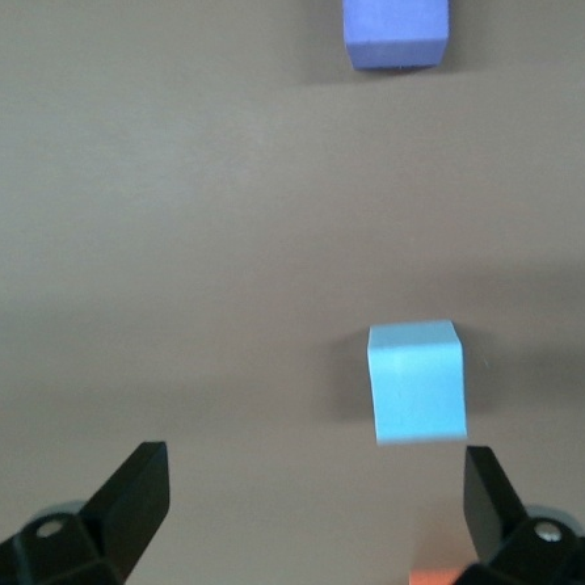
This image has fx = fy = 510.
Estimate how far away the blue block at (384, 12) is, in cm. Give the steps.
True size ≈ 5.9 cm
Opposite edges: (344, 12), (447, 12)
Size in the image = 447 - 344 = 103 px
Distance from the camera = focal length · true size / size in the image = 510 · 5.9 / 103 = 29.2 cm
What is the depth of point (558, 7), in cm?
33.6
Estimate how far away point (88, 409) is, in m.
0.403
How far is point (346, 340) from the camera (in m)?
0.381
